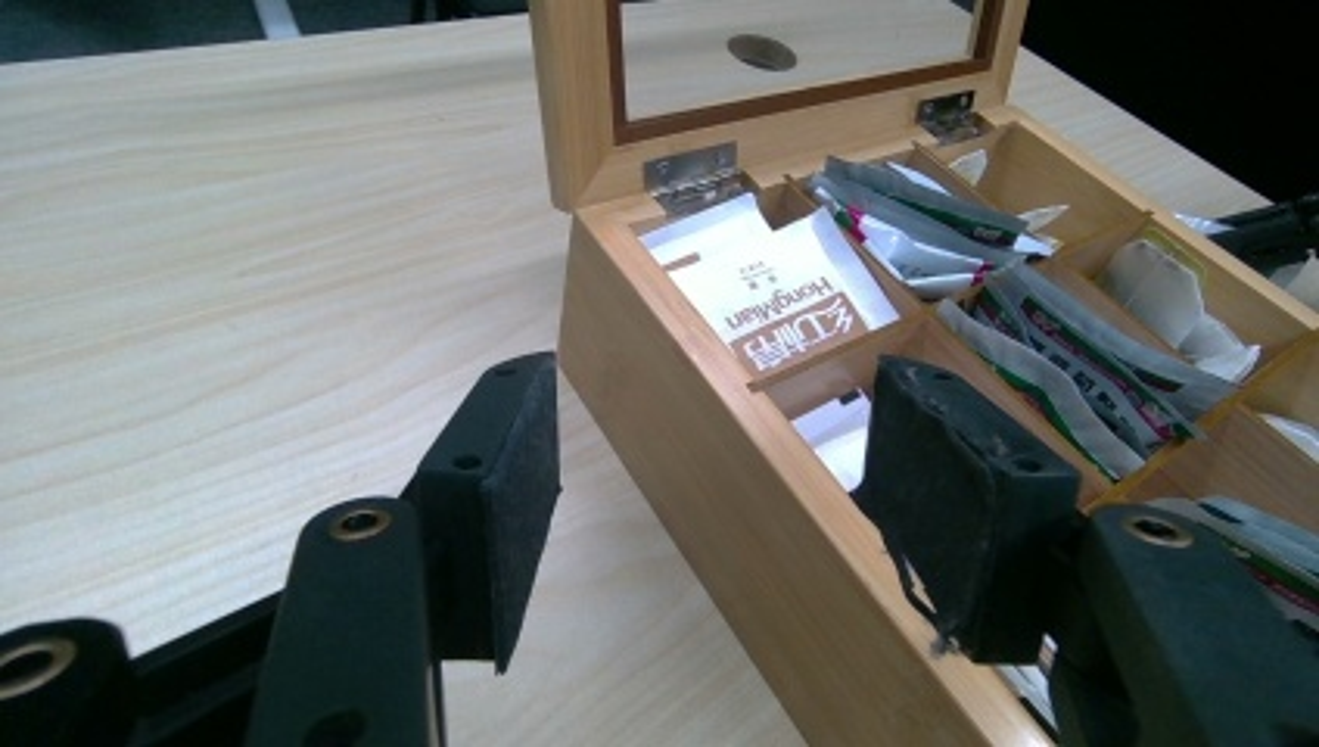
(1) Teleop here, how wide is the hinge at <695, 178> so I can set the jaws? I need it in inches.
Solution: 0.7 in
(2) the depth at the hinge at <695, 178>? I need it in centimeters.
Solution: 22.7 cm
